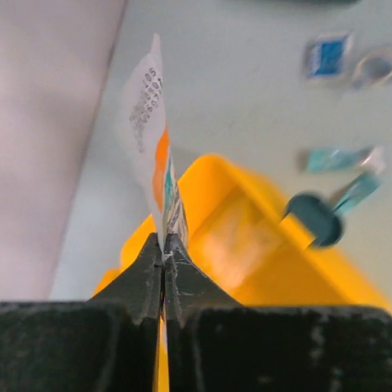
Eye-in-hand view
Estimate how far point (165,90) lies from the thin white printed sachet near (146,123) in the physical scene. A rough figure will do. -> 40 centimeters
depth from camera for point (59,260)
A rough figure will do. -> 61 centimeters
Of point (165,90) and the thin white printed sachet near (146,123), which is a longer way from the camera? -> Point (165,90)
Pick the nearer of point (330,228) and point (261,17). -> Point (330,228)
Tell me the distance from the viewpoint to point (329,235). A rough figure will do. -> 28 centimeters
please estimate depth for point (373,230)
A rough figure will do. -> 36 centimeters
